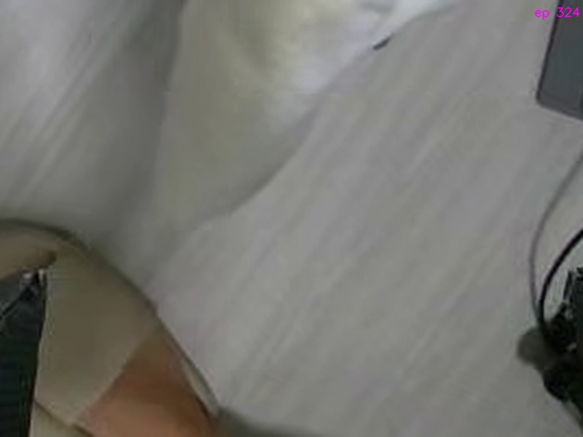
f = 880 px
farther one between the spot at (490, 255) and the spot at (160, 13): the spot at (490, 255)
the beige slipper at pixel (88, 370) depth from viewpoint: 61.7 centimeters
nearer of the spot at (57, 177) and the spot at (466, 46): the spot at (57, 177)
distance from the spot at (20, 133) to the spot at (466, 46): 36.5 centimeters
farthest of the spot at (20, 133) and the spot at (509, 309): the spot at (509, 309)
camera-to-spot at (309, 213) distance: 72.0 centimeters
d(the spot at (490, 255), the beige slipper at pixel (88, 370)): 37.3 centimeters
